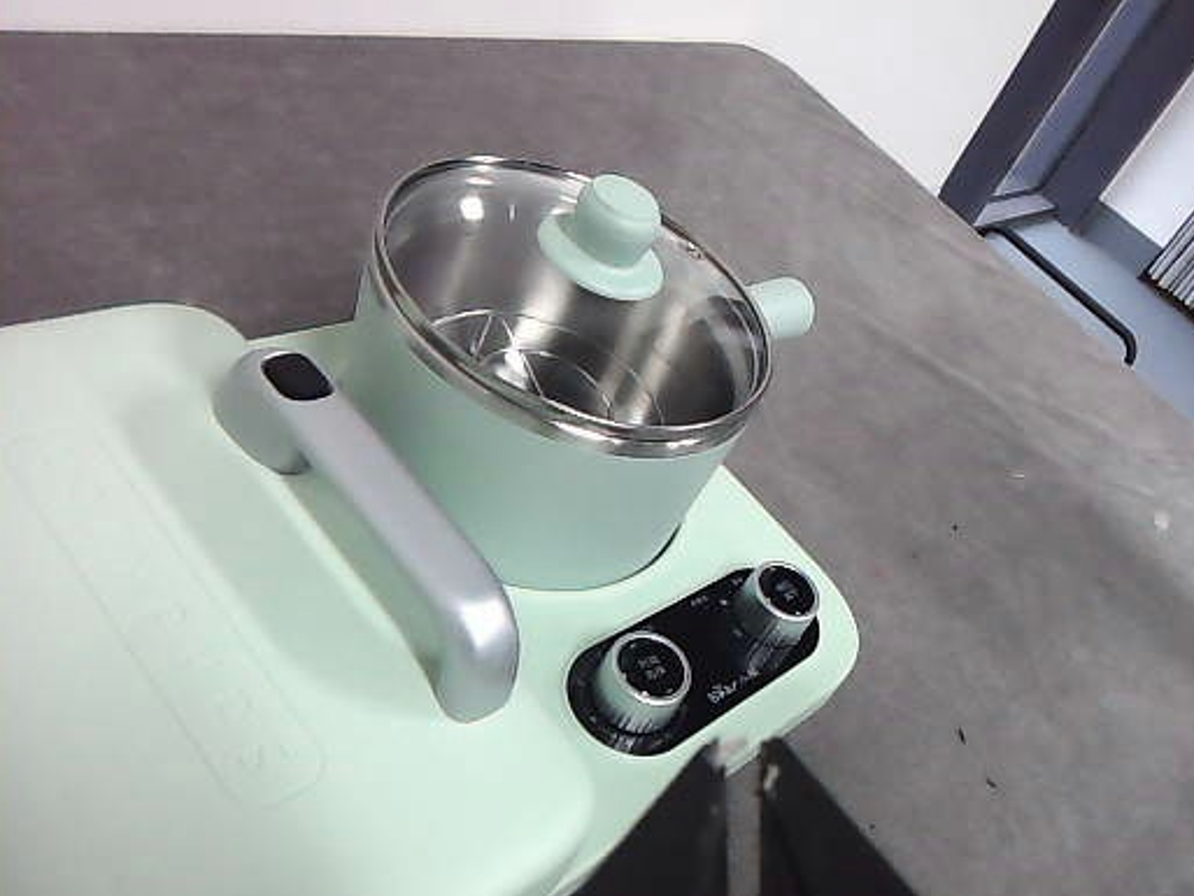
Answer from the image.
**Question:** Which is smaller in the real world: the lid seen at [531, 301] or the knob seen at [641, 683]?
(A) the knob (B) the lid
**Answer:** A

**Question:** If the robot picked up the lid, would it need to carry it left or right to reach the shiny steel handle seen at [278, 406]?
(A) left (B) right
**Answer:** A

**Question:** The direction from the knob to the shiny steel handle in the image: down or up?
(A) down (B) up
**Answer:** B

**Question:** Toward the knob: must the shiny steel handle shift left or right in the frame?
(A) left (B) right
**Answer:** B

**Question:** Looking at the frame, which way is the lid from the knob, up or down?
(A) down (B) up
**Answer:** B

